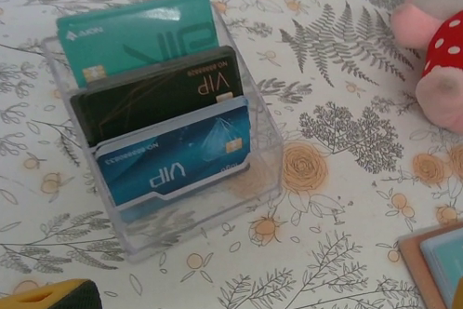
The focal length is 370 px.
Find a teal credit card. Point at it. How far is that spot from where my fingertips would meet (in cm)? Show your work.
Where the fingertips would meet: pixel (275, 295), depth: about 9.3 cm
Teal credit card: pixel (115, 40), depth: about 20.3 cm
Ahead = object depth - fingertip depth = 20.3 - 9.3 = 11.0 cm
Right of the fingertips: about -8.7 cm
Down from the fingertips: about -10.1 cm
Total distance = sqrt(ahead^2 + right^2 + down^2) = sqrt(11.0^2 + (-8.7)^2 + (-10.1)^2) = 17.3 cm
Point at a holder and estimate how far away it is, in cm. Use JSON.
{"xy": [212, 205], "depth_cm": 23.2}
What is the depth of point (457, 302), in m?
0.092
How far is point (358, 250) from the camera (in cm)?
24.6
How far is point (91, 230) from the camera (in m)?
0.217
